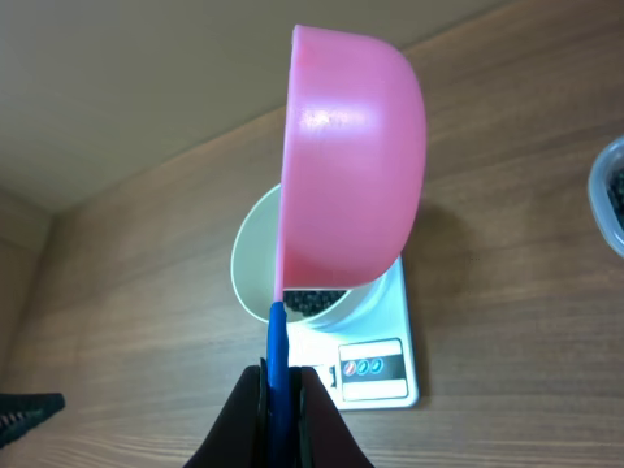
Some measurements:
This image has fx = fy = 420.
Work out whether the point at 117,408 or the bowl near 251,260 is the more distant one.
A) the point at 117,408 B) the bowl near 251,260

A)

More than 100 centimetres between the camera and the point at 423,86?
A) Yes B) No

B)

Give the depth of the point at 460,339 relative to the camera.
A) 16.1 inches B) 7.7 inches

A)

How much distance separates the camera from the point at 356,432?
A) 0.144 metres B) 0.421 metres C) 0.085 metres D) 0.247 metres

B)

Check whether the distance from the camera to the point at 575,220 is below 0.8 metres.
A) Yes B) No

A)

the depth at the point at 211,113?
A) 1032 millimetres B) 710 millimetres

B)

